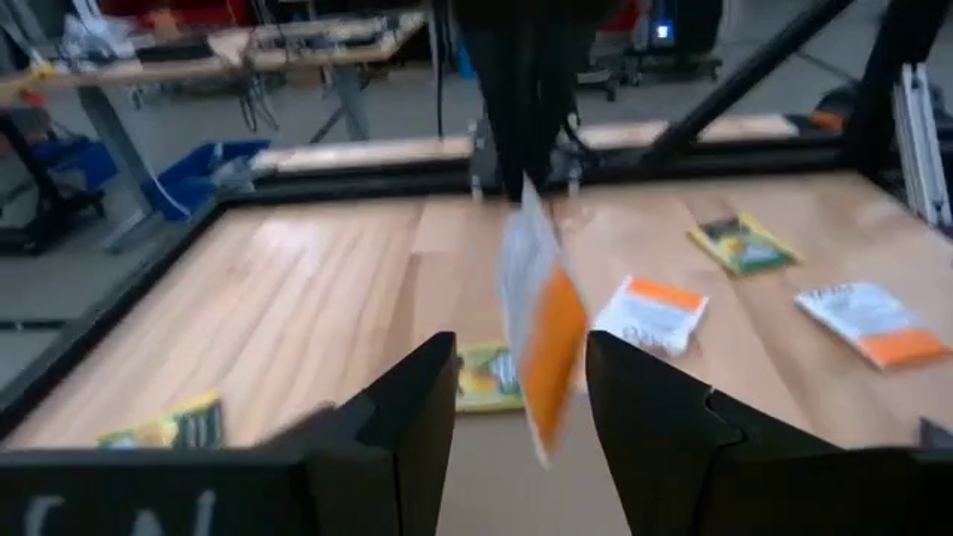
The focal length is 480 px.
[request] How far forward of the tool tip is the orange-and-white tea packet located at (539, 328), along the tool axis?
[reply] 2.0 cm in the pointing direction.
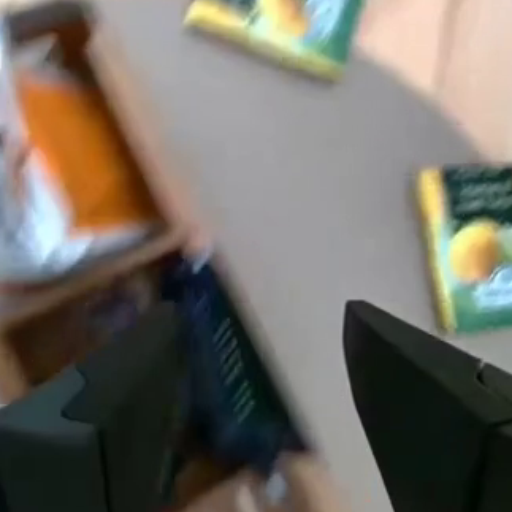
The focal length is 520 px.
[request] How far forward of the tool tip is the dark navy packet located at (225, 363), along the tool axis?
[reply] 1.9 cm in the pointing direction.
